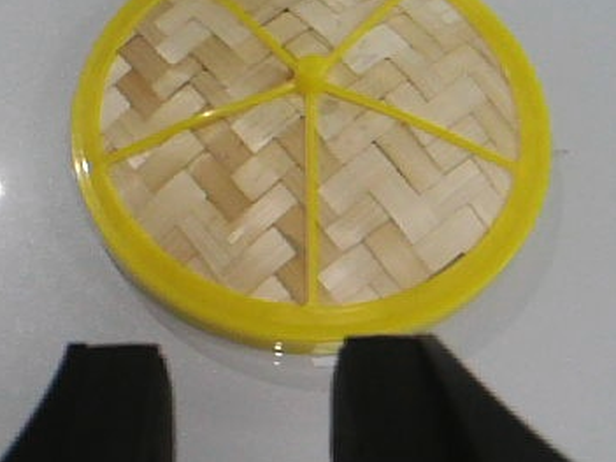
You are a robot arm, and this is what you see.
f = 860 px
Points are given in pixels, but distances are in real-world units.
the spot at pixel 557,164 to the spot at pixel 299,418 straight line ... 7 inches
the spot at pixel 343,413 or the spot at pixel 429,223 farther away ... the spot at pixel 429,223
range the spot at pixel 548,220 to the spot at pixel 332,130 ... 4 inches
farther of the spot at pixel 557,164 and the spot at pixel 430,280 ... the spot at pixel 557,164
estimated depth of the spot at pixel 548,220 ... 16 inches
